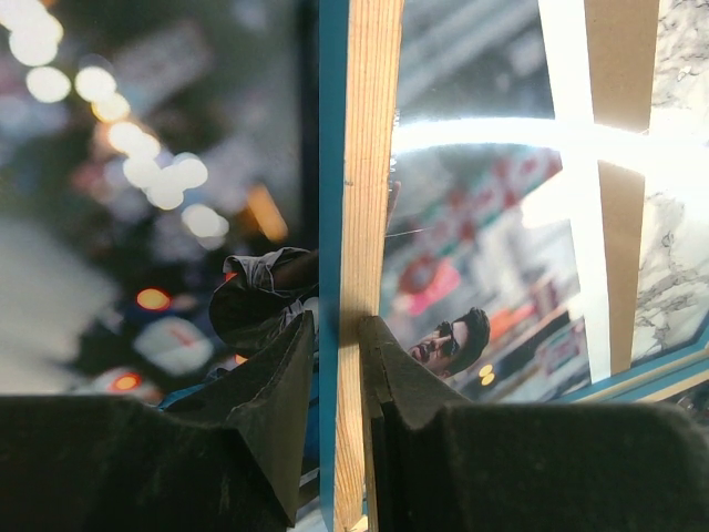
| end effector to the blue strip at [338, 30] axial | 3.6cm |
